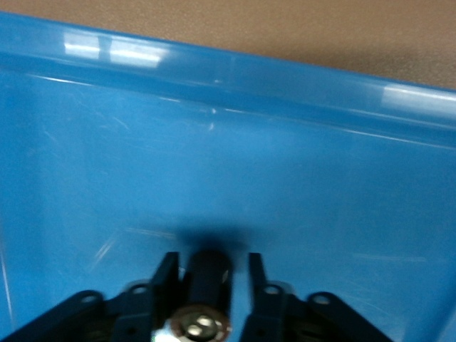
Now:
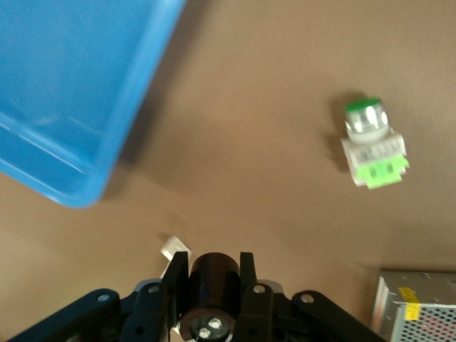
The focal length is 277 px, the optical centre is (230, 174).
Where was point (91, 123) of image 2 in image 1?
out of view
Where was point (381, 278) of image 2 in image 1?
out of view
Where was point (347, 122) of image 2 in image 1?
out of view
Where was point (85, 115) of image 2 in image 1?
out of view
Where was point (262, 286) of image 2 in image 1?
on the gripper
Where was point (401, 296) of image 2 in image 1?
out of view
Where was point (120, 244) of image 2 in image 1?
out of view
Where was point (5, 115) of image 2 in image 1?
out of view
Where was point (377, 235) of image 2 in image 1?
out of view
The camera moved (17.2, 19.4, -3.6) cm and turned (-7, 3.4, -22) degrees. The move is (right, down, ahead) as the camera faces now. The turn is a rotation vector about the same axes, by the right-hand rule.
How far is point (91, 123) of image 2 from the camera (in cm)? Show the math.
Same point in image 1: out of view, so can't triangulate
Depth ≈ 25.2 cm
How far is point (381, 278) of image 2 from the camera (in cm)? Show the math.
Same point in image 1: out of view, so can't triangulate
Depth ≈ 27.0 cm
